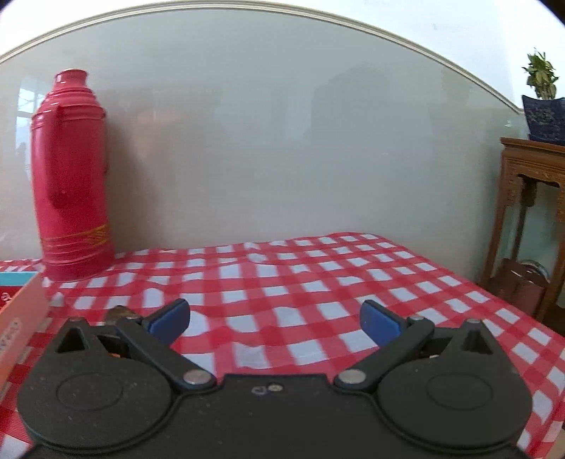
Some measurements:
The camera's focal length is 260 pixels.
Q1. Pick the nearer of pixel column 342, row 336 and pixel column 422, row 263.
A1. The nearer one is pixel column 342, row 336.

Q2. Please report the distance between the lens and pixel column 279, row 347.
A2. Approximately 238 mm.

Q3. Of pixel column 261, row 71 and pixel column 335, row 284, which sits deeper in the scene?
A3. Pixel column 261, row 71 is the farther one.

Q4. am i right that pixel column 289, row 346 is further from camera than pixel column 257, row 78
Return a boolean.
A4. False

Q5. Find the distance between pixel column 342, row 336 and pixel column 422, row 263.
A5. Best guess: 272 mm.

Q6. Between pixel column 257, row 78 and pixel column 261, row 71, what's the distance?
A6. roughly 20 mm

